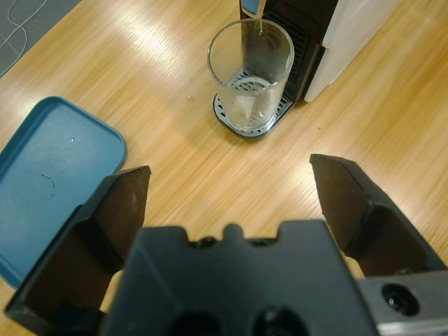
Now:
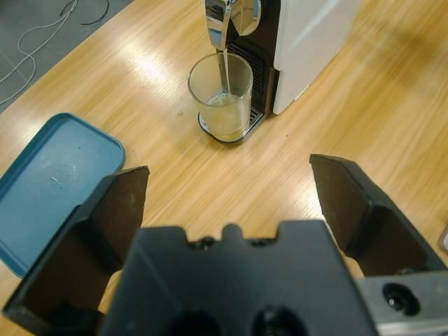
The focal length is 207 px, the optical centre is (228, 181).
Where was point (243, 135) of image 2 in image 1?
[268, 128]
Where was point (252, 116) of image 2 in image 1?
[280, 105]
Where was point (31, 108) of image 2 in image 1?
[16, 91]
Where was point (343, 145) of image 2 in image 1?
[386, 142]
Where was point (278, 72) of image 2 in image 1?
[323, 50]
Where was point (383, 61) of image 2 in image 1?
[433, 40]
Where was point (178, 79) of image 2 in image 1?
[186, 55]
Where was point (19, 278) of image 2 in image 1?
[15, 288]
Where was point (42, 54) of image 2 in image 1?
[33, 26]
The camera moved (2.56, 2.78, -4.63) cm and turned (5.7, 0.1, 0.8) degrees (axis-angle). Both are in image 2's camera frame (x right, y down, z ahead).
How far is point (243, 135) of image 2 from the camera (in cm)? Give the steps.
In image 1: (268, 128)
Lens distortion: small
Without the rotation = (268, 128) rotated by (-5.7, -0.1, -0.8) degrees = (266, 149)
Parallax in x = 266 - 243 = 23 px
Pixels from centre = 266 - 228 = 38 px
Depth = (focal length × move right - pixels from centre × move ahead) / parallax = (207 × 2.56 - 38 × (-4.63)) / 23 = (529.92 - (-175.94)) / 23 = 705.86 / 23 = 30.7 cm
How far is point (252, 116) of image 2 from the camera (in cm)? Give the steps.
In image 1: (280, 105)
Lens distortion: small
Without the rotation = (280, 105) rotated by (-5.7, -0.1, -0.8) degrees = (277, 127)
Parallax in x = 277 - 252 = 25 px
Pixels from centre = 277 - 228 = 49 px
Depth = (focal length × move right - pixels from centre × move ahead) / parallax = (207 × 2.56 - 49 × (-4.63)) / 25 = (529.92 - (-226.87)) / 25 = 756.79 / 25 = 30.3 cm
